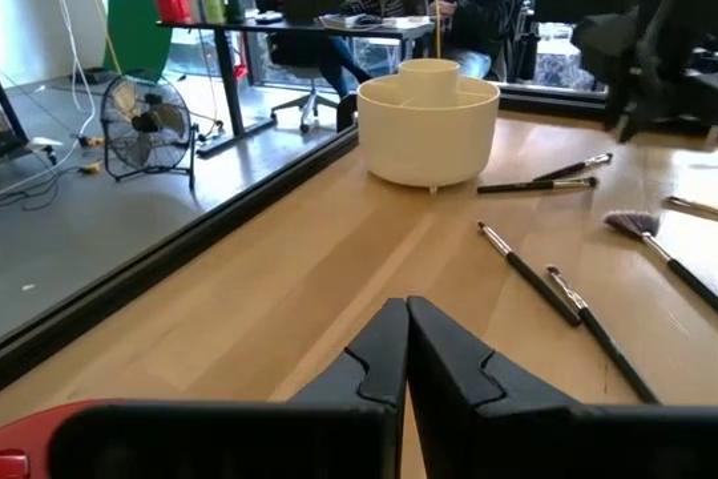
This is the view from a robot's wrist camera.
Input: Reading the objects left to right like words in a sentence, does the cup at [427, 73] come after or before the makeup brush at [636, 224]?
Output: before
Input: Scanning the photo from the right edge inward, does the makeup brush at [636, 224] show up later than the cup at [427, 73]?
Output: no
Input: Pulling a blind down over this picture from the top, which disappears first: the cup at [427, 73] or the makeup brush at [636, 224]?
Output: the cup
